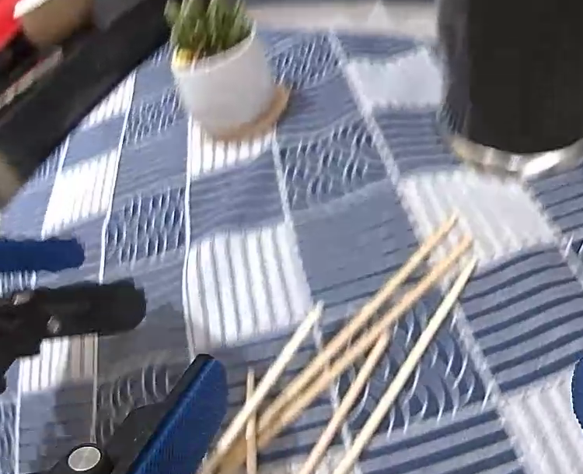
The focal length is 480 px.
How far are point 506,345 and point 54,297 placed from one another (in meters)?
0.202

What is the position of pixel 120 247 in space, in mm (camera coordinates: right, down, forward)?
(-129, 8, 341)

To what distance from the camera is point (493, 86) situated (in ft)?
0.805

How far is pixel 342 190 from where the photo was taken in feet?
1.031

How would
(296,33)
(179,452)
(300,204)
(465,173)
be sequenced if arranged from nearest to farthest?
(179,452) < (465,173) < (300,204) < (296,33)

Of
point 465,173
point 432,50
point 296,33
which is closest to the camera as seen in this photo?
point 465,173

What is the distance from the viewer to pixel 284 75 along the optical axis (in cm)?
43.2

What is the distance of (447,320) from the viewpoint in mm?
236

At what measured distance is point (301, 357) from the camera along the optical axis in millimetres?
246

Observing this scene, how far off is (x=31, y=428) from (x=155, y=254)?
15.0 cm

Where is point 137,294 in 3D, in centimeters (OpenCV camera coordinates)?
(-5.8, 2.1, 17.2)

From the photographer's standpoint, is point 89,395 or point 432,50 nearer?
point 89,395

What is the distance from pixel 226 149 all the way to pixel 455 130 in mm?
179

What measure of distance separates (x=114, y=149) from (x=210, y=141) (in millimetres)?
110

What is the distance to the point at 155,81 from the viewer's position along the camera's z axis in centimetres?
49.7

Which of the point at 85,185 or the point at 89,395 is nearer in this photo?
the point at 89,395

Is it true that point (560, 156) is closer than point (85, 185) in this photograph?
Yes

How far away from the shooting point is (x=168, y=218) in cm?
34.5

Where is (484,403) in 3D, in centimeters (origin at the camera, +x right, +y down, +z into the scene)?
(8.8, 8.0, 20.2)

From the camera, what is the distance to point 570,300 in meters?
0.217

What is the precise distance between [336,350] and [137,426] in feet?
0.531

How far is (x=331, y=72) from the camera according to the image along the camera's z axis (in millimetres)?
402

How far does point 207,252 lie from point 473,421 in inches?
7.58
